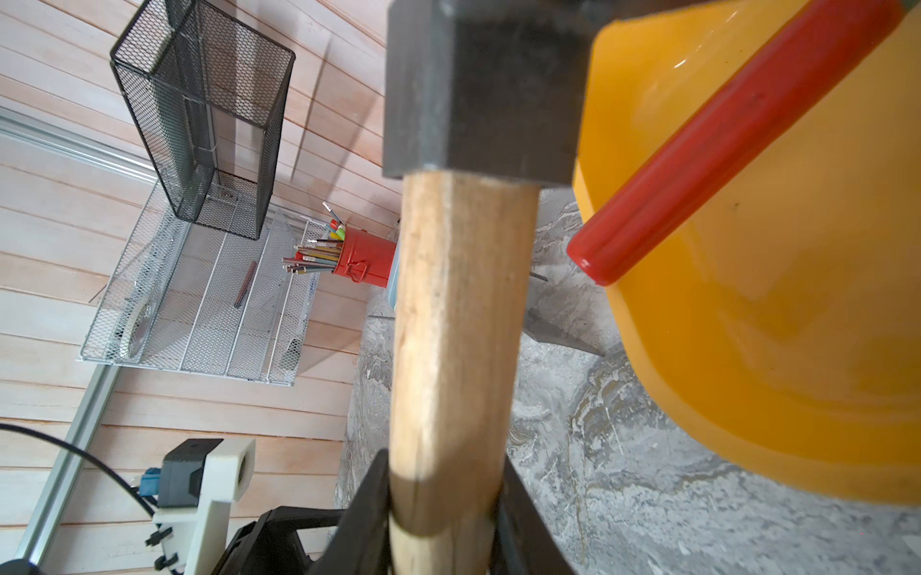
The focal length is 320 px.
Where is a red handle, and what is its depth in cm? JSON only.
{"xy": [722, 144], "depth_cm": 11.3}
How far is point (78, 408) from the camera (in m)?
0.54
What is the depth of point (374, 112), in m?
0.51
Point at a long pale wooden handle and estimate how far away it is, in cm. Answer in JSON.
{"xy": [454, 324], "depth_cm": 5.9}
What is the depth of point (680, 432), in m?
0.17
